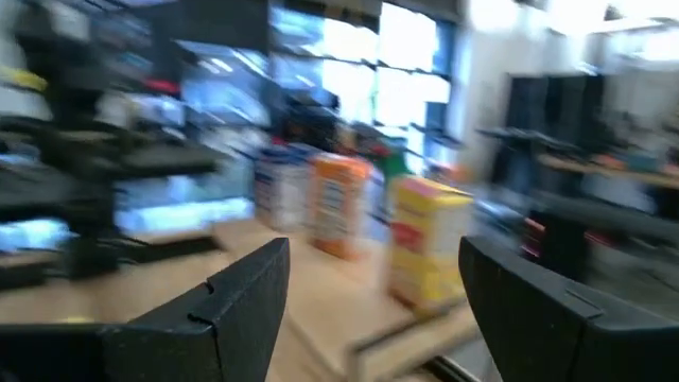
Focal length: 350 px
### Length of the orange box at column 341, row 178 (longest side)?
13.1 centimetres

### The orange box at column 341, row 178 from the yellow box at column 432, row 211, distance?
16.1 centimetres

